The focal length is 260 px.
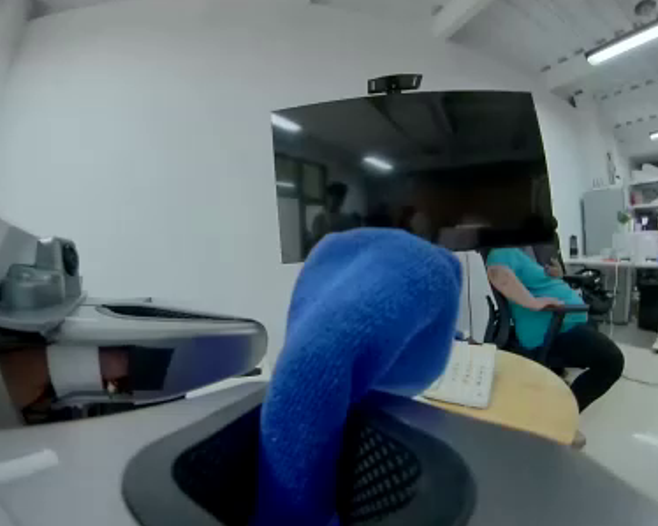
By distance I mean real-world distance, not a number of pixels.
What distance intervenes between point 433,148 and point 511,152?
14.00 inches

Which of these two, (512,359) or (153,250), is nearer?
(512,359)

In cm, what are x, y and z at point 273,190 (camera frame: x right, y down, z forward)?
(-30.9, -40.7, 143.1)

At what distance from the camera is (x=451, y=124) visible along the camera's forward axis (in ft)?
3.311

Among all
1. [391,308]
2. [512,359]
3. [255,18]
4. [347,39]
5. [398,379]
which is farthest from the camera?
[347,39]

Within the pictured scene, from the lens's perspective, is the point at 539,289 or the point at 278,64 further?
the point at 278,64

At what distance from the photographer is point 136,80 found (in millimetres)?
1148

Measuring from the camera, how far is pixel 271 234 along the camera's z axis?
1.438m

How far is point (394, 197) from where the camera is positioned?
1.067 m

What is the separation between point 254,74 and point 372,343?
5.918 feet

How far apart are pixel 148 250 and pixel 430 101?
1.563 m

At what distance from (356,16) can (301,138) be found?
4.541 ft

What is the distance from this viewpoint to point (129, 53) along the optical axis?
1.107 meters

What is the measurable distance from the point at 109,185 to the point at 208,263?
0.729 meters

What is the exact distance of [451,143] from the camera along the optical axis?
1018mm

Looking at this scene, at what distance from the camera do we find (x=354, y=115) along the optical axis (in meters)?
1.048

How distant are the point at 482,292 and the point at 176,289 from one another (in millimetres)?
1986

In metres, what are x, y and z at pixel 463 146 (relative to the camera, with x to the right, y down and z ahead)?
(0.577, -0.485, 1.013)

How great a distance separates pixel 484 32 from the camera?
1732 millimetres

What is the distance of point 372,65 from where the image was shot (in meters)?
1.581

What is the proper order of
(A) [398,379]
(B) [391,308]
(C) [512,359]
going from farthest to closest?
(C) [512,359] > (A) [398,379] > (B) [391,308]

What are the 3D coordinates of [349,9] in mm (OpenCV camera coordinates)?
(190, -1868, 1499)

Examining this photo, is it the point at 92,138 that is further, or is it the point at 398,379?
the point at 92,138
